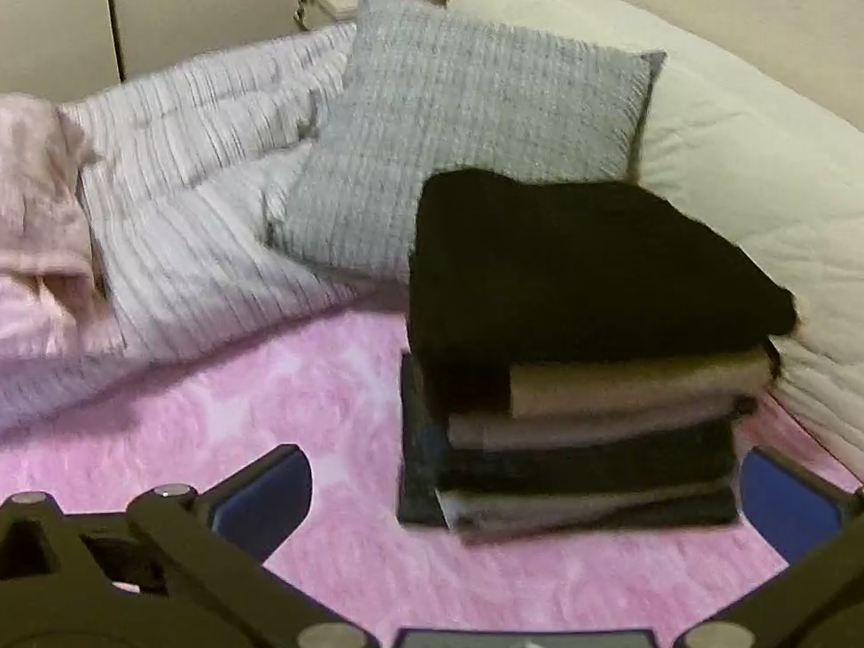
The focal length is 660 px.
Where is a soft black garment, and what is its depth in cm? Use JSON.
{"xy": [524, 274], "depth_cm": 48.8}
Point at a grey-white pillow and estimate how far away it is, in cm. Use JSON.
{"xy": [439, 89], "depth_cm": 74.5}
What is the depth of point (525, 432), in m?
0.504
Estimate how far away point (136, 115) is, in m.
0.949
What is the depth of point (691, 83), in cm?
82.1
